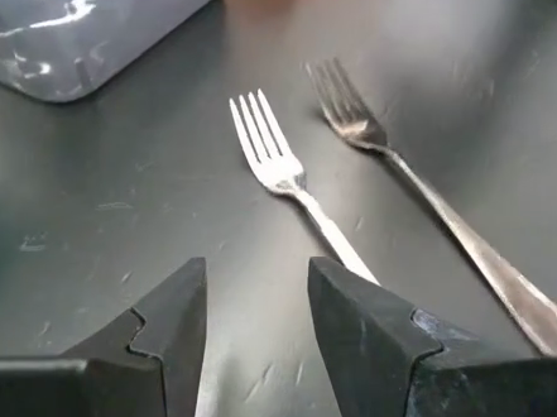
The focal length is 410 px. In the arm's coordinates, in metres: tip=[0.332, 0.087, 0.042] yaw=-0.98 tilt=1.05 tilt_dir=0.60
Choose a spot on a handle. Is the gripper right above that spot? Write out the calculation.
Handle: at (555, 332)
Going straight down, the gripper lands at: (252, 342)
Offset right in the image ~ 0.106 m
Offset up in the image ~ 0.001 m
Image right, in the arm's axes = (cos(yaw), sin(yaw)) = (cos(-0.98), sin(-0.98)) = (0.557, -0.830)
Image up, in the arm's axes = (-sin(yaw), cos(yaw)) = (0.830, 0.557)
Move = offset right * image right + offset up * image up = 0.106 * (0.557, -0.830) + 0.001 * (0.830, 0.557) = (0.060, -0.087) m
Goal = tip + move = (0.332, 0.087) + (0.060, -0.087) = (0.392, 0.000) m
Length of the move = sqrt(0.060**2 + (-0.087)**2) = 0.106 m
Lined up (within 0.02 m)? 0.106 >= 0.02, so no
